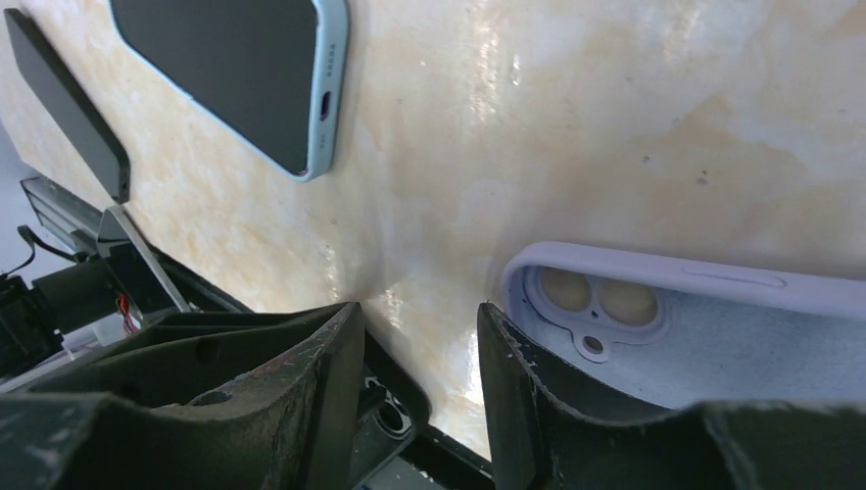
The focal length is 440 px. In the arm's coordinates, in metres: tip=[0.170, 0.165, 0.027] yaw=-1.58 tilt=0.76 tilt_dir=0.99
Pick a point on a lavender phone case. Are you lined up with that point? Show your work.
Lavender phone case: at (715, 347)
Spot straight below the gripper: (453, 286)
Gap right in the picture ≈ 0.081 m
Gap up in the picture ≈ 0.018 m (measured in the arm's xy plane; from this camera angle, the point appears below the landing spot)
Picture right, in the arm's axes = (cos(yaw), sin(yaw)) = (cos(-1.58), sin(-1.58)) = (-0.009, -1.000)
Picture up, in the arm's axes = (-sin(yaw), cos(yaw)) = (1.000, -0.009)
Move = gap right × picture right + gap up × picture up = 0.081 × (-0.009, -1.000) + 0.018 × (1.000, -0.009) = (0.017, -0.081) m
Goal = tip + move = (0.170, 0.165) + (0.017, -0.081) = (0.187, 0.084) m
Distance to move = √(0.017² + (-0.081)²) = 0.083 m
Lined up (within 0.02 m)? 0.083 ≥ 0.02, so no
